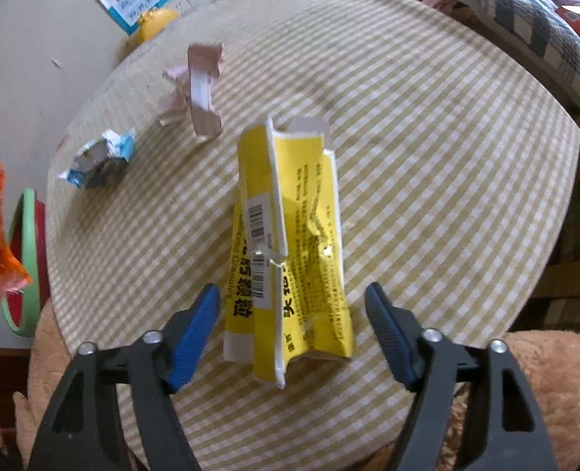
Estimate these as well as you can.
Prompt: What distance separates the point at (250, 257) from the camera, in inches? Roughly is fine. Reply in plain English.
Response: In this image, the depth of the point at (250, 257) is roughly 4 inches.

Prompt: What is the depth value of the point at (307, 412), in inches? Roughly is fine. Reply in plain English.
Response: The point at (307, 412) is at a depth of 5 inches.

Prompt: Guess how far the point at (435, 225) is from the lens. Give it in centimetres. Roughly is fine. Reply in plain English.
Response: In this image, the depth of the point at (435, 225) is roughly 12 centimetres.

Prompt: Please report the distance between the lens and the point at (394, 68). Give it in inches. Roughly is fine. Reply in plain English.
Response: Along the camera's viewing axis, the point at (394, 68) is 6 inches out.

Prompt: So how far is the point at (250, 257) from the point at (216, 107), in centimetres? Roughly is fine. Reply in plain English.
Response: The direct distance between the point at (250, 257) and the point at (216, 107) works out to 14 centimetres.

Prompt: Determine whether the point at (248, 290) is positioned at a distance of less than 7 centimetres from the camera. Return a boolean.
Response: false

